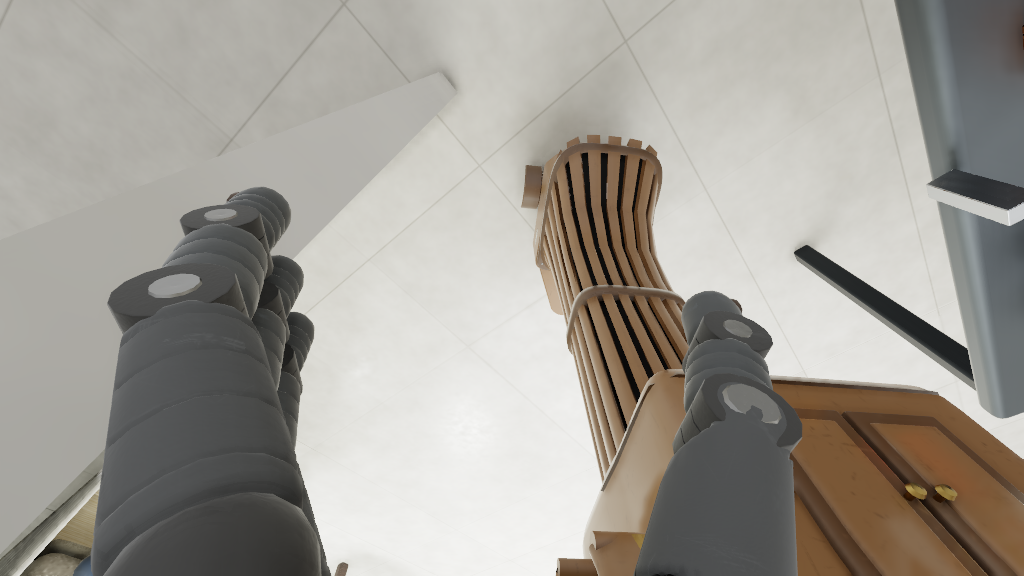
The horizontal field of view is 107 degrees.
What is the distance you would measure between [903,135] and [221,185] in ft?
6.45

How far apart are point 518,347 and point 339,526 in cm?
201.6

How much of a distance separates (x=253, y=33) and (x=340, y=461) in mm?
2126

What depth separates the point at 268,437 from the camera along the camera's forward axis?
0.157 ft

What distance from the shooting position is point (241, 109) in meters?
1.27

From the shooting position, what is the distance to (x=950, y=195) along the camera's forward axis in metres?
0.59

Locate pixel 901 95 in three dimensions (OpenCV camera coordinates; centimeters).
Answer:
(129.8, -64.1, 128.1)

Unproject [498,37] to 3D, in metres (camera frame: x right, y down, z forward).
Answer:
(-0.041, -0.765, 1.175)

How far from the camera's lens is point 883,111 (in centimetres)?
130.7

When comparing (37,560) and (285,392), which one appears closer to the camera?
(285,392)

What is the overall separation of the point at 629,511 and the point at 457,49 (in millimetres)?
1283

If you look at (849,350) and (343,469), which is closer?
(849,350)

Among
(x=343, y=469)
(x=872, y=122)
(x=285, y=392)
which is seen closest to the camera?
(x=285, y=392)

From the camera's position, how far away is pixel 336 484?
2.40 m

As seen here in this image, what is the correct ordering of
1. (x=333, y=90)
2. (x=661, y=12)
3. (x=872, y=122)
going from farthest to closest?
(x=872, y=122) → (x=333, y=90) → (x=661, y=12)

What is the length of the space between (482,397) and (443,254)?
2.778ft

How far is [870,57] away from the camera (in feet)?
4.01

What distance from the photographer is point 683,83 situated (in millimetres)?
1250

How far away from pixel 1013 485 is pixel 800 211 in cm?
145.3

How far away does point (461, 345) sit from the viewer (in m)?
1.82

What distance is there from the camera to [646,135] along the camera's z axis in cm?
133.4

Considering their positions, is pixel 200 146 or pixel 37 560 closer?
pixel 200 146

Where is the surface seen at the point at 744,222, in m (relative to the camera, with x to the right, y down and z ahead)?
(0.915, -0.258, 1.513)
